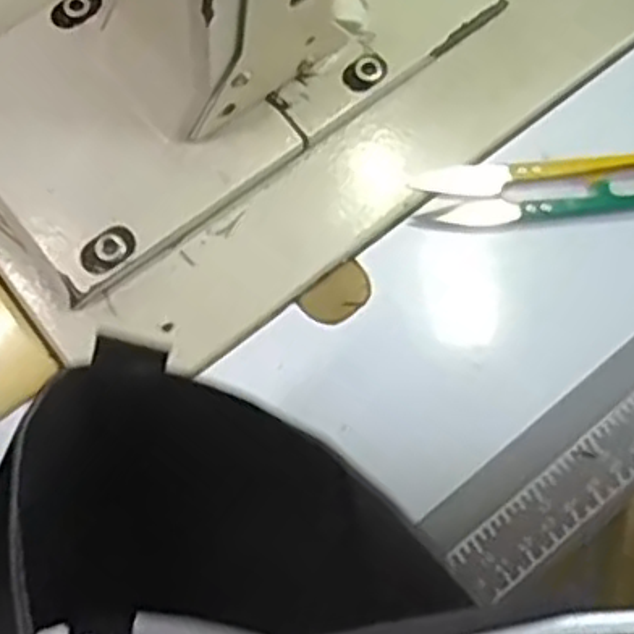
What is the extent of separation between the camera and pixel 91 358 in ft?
0.77

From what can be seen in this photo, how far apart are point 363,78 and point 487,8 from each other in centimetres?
5.9

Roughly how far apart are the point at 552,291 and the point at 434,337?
43mm

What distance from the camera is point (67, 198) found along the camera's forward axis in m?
0.31

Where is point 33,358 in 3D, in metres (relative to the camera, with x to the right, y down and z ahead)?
(-0.094, 0.014, 0.305)

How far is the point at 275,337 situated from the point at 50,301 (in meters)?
0.08

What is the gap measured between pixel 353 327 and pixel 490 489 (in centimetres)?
6.7

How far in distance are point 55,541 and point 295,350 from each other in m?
0.10

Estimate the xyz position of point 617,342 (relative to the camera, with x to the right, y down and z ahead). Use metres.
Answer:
(0.098, 0.008, 0.310)

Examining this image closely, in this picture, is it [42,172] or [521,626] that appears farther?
[42,172]

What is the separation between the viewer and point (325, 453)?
22.2 centimetres

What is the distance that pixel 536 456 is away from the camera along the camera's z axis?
11.90 inches

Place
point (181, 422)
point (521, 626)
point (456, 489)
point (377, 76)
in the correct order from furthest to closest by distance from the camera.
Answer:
point (377, 76) > point (456, 489) > point (181, 422) > point (521, 626)

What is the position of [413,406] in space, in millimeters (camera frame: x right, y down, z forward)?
(31, 29, 306)

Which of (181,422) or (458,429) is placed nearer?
(181,422)

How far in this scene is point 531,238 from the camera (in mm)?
323

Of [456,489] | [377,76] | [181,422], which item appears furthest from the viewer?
[377,76]

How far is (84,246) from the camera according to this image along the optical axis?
30.5cm

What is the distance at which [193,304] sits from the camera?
31.3cm

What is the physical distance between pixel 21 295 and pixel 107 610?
0.11 meters

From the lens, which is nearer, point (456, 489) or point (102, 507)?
point (102, 507)

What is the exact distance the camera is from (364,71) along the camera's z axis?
329mm

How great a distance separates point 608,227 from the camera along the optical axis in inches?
12.76
